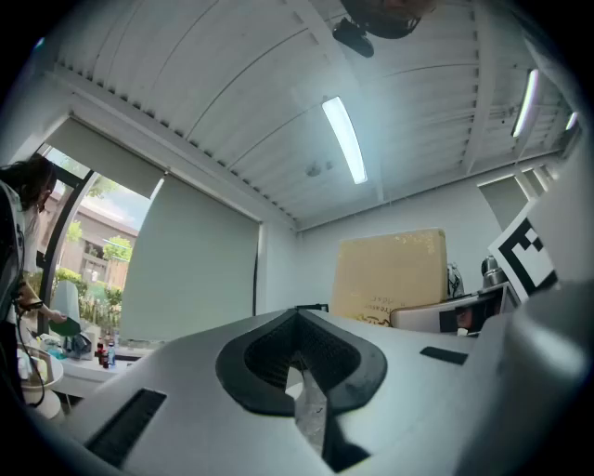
Does the camera see the surface at (336, 173) from a shorter distance than the surface at (330, 209)?
a) No
b) Yes
Answer: b
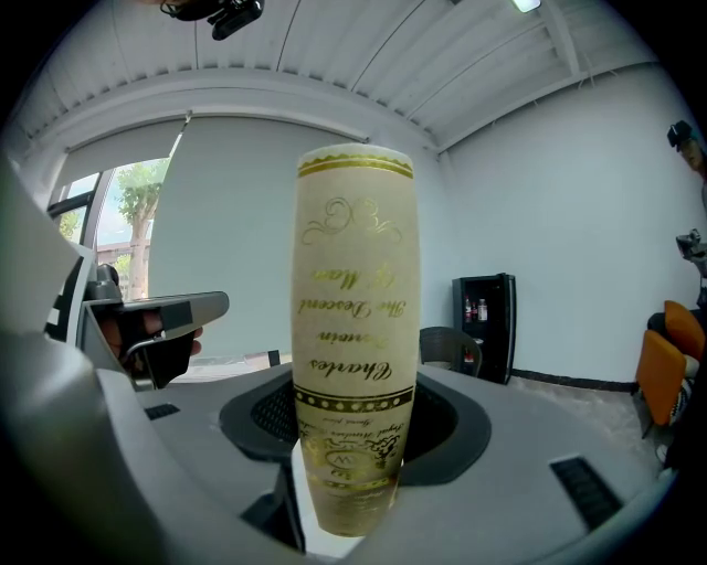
Does the camera see the surface at (493, 203) from a shorter distance than the surface at (268, 230)?
a) No
b) Yes
Answer: a
